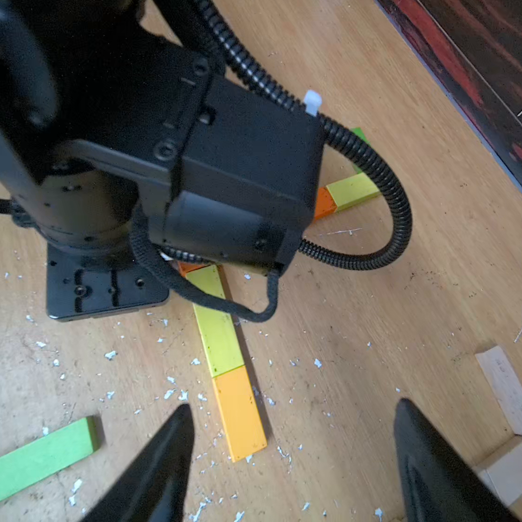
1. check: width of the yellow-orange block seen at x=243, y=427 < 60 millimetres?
yes
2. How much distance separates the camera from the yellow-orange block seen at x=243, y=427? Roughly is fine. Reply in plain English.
251 millimetres.
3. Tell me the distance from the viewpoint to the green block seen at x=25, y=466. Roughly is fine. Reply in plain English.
It's roughly 215 millimetres from the lens.
